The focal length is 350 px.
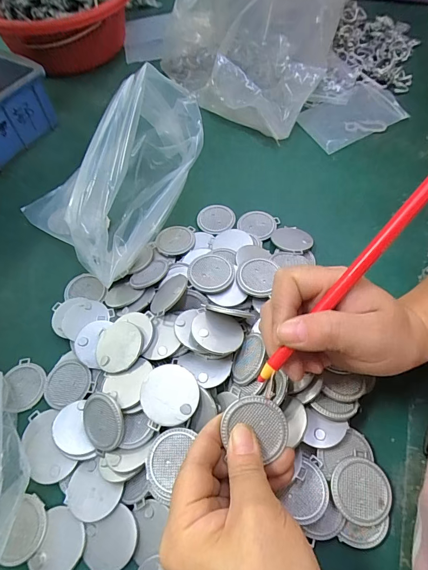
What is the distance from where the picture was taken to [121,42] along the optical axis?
1.823 feet

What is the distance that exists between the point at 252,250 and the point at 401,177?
0.207 m

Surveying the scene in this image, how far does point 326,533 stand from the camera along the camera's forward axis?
228 mm

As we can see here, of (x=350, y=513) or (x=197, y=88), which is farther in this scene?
(x=197, y=88)

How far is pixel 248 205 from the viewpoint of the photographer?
1.281 ft

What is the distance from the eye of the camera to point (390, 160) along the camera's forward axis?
0.416 metres

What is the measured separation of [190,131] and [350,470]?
0.307 m

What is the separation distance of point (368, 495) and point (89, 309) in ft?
0.849

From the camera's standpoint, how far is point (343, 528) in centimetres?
23.3

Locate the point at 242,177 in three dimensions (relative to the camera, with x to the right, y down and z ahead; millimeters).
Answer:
(35, -129, 422)

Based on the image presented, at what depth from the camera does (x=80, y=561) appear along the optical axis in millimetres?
232

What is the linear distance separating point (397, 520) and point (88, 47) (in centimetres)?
64.8

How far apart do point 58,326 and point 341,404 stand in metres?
0.245

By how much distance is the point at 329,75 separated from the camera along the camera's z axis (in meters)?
0.479

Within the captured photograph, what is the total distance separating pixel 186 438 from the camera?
0.237m

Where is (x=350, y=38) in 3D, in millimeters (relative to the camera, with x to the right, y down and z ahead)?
(203, -366, 520)

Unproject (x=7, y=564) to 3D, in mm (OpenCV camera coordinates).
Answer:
(-137, 186, 234)

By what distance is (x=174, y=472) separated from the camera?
0.228 m

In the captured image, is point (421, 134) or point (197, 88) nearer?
point (421, 134)

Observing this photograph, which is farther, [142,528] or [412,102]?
[412,102]

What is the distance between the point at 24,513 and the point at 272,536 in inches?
7.45

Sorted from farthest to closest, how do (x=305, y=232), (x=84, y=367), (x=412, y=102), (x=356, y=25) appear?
(x=356, y=25), (x=412, y=102), (x=305, y=232), (x=84, y=367)

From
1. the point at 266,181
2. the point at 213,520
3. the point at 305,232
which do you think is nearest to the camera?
the point at 213,520
